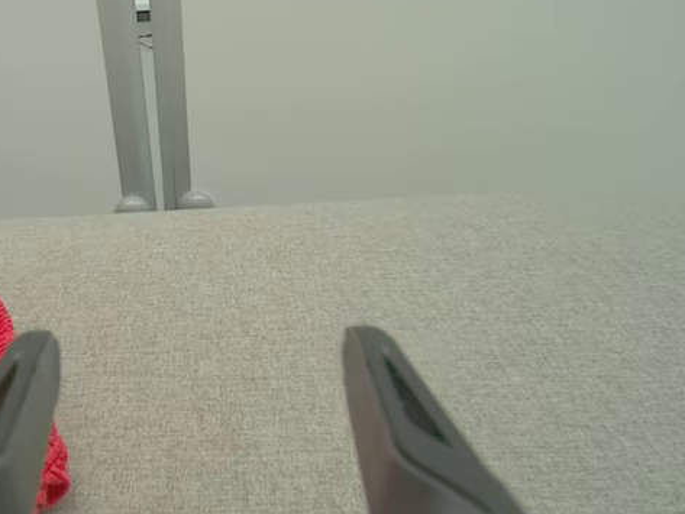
1. Estimate the extra distance from the camera to the point at (155, 60) compared with the point at (254, 497).
Approx. 468 millimeters
2. Depth order question: does the point at (297, 466) come after the point at (456, 274) going away from the camera?
No
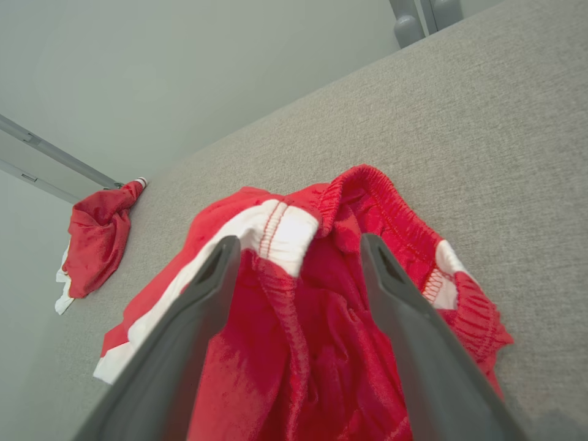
3. Estimate the extra distance from the camera to the point at (383, 43) compared with the point at (581, 43).
Approx. 381 millimeters
4. Depth order question: does the point at (117, 176) come after the point at (468, 385) going away from the camera?
Yes
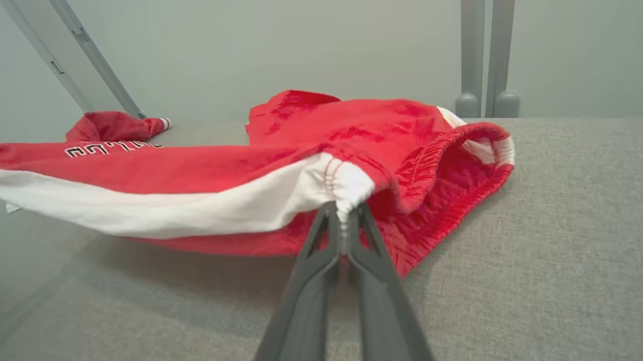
5. Estimate the extra distance from the camera to the point at (376, 114) compared with the point at (586, 258).
Approx. 162 millimeters
6. Depth order question: does the point at (27, 234) come after the point at (152, 54) going away from the camera?
No
